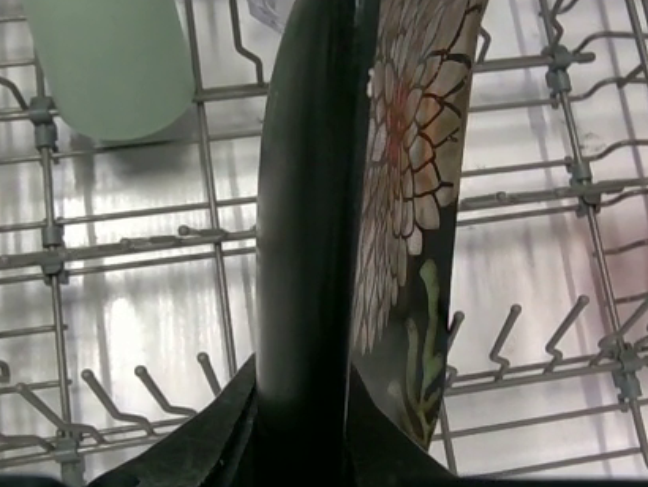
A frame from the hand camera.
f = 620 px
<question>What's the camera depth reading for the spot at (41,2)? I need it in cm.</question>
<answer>28.4</answer>
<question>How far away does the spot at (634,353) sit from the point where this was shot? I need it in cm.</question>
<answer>34.5</answer>
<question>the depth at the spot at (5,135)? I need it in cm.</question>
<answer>37.4</answer>
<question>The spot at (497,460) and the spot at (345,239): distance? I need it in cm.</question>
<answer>32.3</answer>
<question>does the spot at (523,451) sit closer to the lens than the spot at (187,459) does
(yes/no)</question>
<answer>no</answer>
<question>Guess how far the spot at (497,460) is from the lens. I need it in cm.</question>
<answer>36.1</answer>
